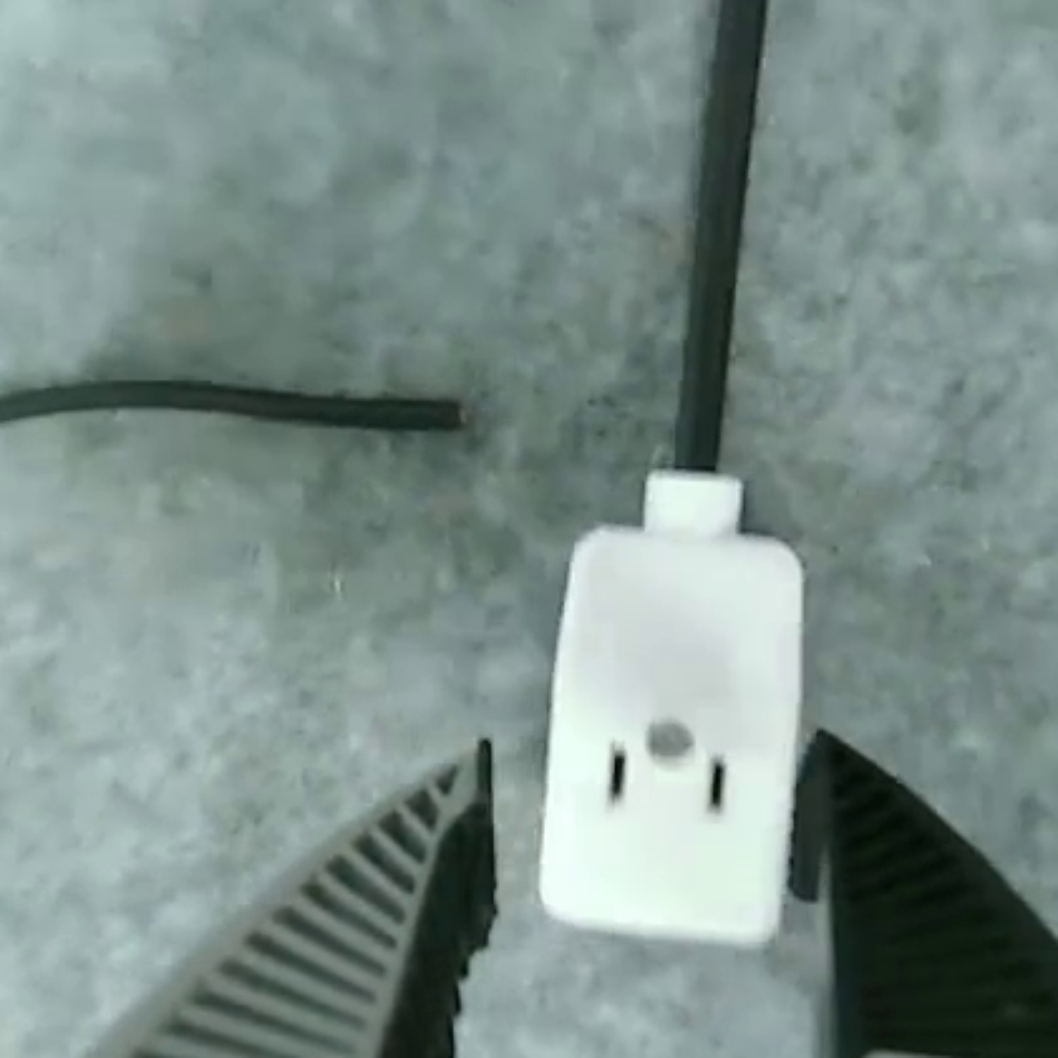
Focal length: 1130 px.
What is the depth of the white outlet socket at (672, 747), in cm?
13.6
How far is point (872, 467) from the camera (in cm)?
14.9
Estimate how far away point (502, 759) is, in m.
0.168
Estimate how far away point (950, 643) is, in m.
0.153
